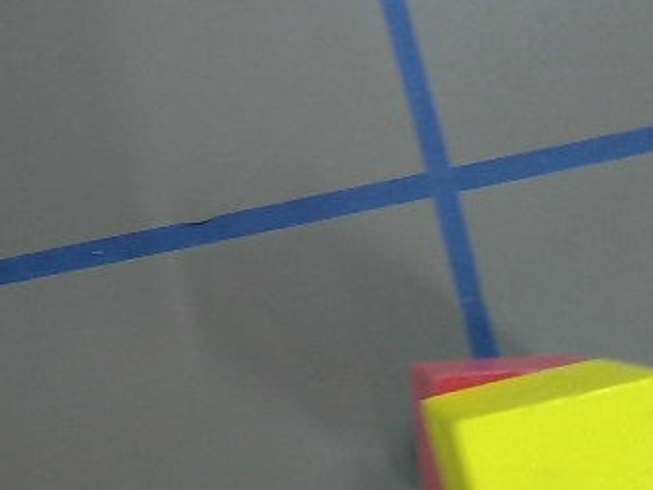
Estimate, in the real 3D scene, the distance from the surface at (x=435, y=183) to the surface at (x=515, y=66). 2.2 in.
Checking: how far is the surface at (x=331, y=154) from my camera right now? 13.7 in.
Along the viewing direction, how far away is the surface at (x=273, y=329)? 13.5 in.
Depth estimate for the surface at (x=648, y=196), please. 13.8 in.
